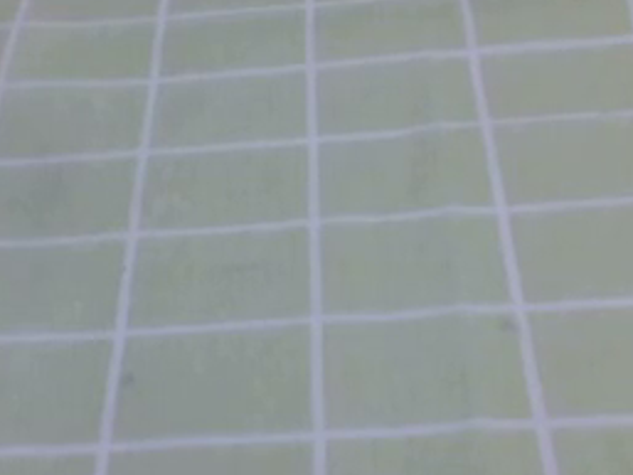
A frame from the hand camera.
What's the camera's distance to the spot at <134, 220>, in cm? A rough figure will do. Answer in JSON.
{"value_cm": 40}

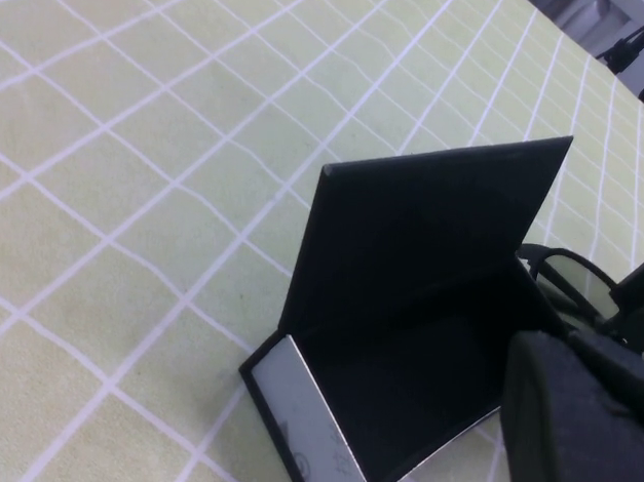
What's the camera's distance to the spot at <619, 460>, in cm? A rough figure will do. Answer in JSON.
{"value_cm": 7}

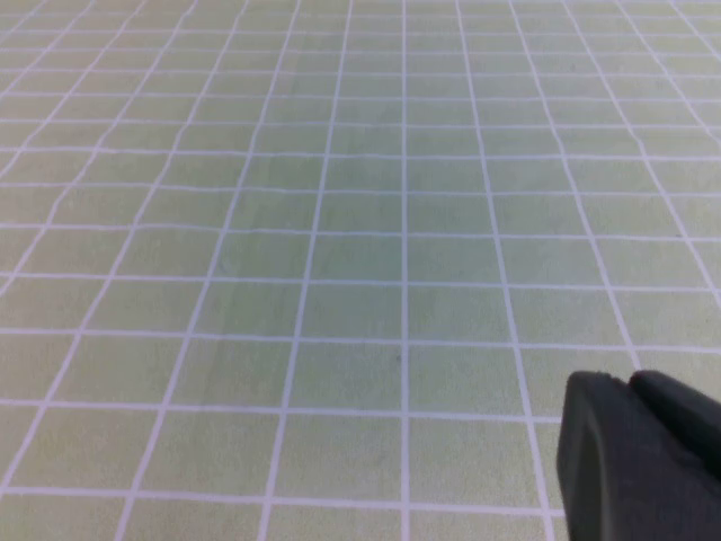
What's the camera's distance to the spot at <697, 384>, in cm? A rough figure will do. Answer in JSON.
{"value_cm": 26}

